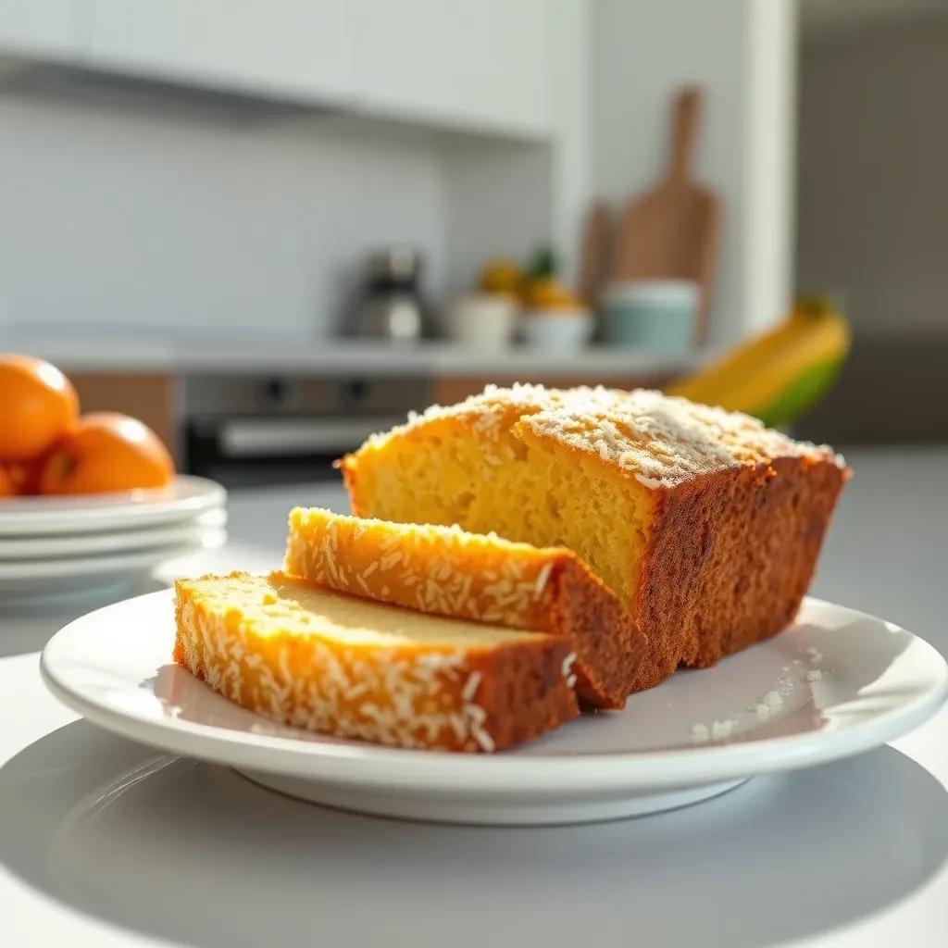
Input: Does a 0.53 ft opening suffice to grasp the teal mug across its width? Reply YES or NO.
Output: YES
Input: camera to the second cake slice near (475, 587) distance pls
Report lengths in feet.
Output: 1.8 ft
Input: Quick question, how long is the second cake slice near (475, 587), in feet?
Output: 0.3 ft
